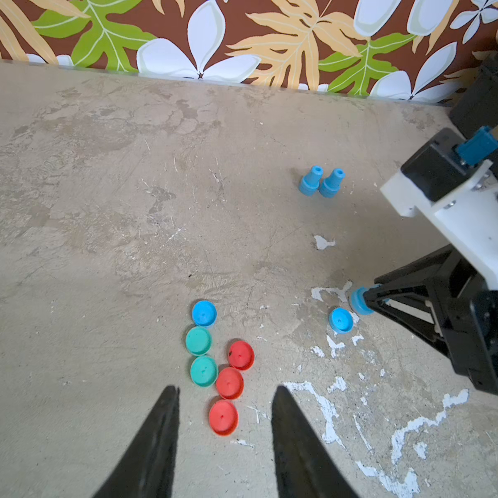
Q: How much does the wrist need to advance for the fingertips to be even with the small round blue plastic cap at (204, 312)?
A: 6.7 in
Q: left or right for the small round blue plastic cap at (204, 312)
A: Left
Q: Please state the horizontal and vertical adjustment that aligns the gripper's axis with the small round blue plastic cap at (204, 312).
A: 0.9 in to the left, 4.1 in down
